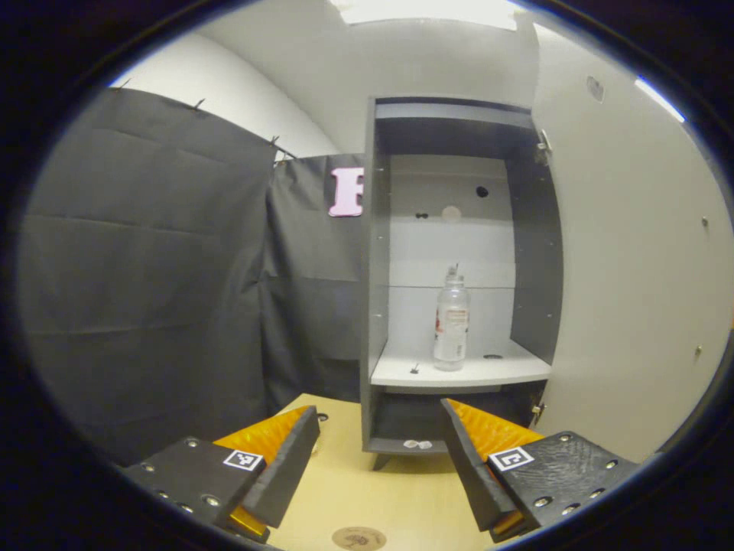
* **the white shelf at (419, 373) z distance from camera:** 446mm
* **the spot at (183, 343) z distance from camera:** 716mm
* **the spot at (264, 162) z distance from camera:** 1204mm
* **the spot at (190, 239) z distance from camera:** 791mm
